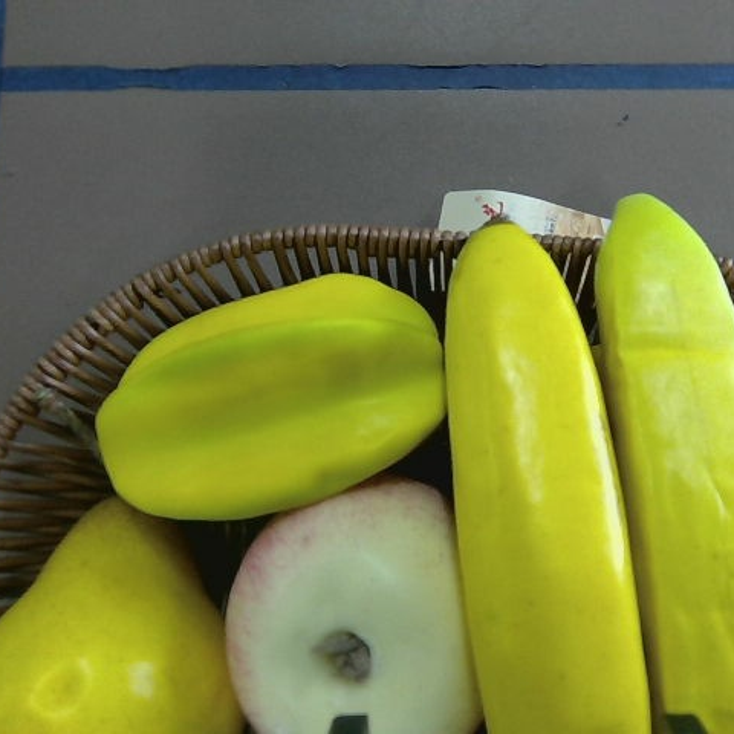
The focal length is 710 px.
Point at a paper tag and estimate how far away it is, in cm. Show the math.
Location: (465, 210)
Endpoints: (441, 209), (597, 215)
Size in the image = sqrt((597 - 441)**2 + (215 - 209)**2) = 156 px
Actual size ~ 5.8 cm
Depth = focal length * actual size / size in the image = 710 * 5.8 / 156 = 26.4 cm
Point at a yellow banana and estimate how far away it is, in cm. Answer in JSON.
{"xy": [719, 589], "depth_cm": 15.0}
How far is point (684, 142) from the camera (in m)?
0.267
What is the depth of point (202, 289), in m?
0.224
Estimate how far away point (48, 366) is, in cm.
21.2
